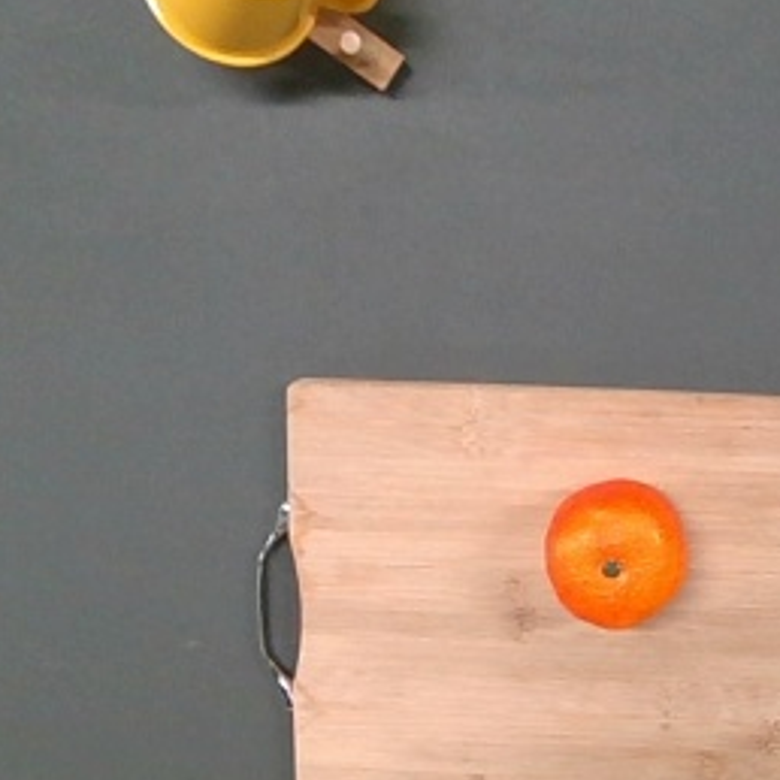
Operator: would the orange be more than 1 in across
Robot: Yes
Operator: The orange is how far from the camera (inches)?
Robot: Roughly 20.9 in
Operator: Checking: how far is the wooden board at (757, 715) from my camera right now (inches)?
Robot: Roughly 24.0 in
